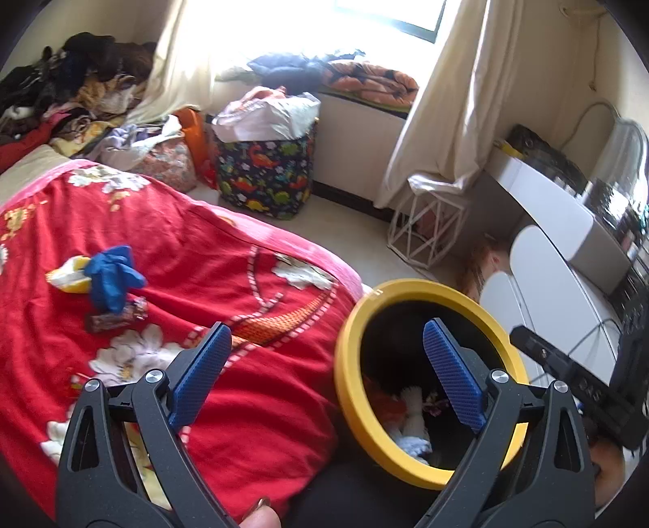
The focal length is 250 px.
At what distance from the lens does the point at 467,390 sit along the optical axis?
0.07 m

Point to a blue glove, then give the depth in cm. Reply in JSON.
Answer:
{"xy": [112, 276], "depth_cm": 17.2}

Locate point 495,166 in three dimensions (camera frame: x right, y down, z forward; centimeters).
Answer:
(80.9, -43.4, 91.4)

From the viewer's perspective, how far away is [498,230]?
1.23 m

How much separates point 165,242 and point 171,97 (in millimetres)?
1483

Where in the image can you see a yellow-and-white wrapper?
[67, 276]

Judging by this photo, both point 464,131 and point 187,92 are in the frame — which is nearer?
point 464,131

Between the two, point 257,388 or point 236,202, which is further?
point 236,202

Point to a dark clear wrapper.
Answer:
[118,319]

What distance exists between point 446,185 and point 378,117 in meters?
0.54

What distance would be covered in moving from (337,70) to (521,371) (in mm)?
1494

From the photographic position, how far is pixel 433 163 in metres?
1.12

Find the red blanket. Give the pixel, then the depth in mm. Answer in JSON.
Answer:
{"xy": [195, 260], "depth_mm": 270}

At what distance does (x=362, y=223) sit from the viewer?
1.44 m

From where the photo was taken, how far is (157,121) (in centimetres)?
103.8

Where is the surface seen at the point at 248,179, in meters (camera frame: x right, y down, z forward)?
(-0.354, -0.374, 1.103)

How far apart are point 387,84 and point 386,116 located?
0.633 feet

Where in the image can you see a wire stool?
(426, 228)

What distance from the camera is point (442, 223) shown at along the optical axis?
1.14 meters

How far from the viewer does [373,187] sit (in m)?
1.43

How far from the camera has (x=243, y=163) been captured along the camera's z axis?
1048 millimetres

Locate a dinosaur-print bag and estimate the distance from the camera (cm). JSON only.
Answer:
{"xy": [266, 175], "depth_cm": 107.8}

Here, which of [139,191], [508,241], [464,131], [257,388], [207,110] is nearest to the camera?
[257,388]
